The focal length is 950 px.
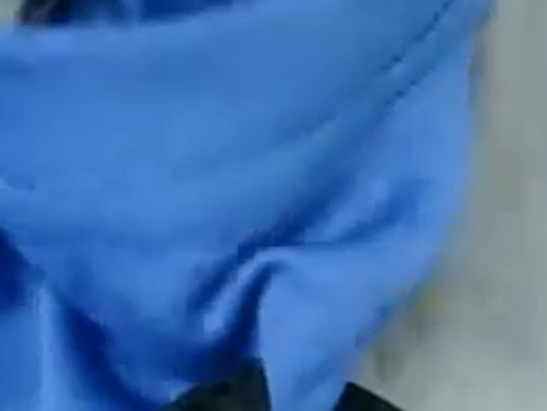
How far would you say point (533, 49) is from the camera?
190 millimetres

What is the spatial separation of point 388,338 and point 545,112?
57 mm

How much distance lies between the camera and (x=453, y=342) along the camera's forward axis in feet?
0.664

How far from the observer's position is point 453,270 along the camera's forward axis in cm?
19.9

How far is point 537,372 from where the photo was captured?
0.672 ft

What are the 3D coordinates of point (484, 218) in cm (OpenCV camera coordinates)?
(4.4, 0.3, 19.6)

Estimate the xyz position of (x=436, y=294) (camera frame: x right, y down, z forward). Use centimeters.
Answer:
(3.4, 1.9, 20.0)

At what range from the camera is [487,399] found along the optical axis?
0.674 feet

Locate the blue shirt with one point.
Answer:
(144, 175)

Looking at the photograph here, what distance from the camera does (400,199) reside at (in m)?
0.163

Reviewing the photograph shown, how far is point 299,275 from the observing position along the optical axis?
6.01 inches

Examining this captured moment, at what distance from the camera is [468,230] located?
19.7 centimetres
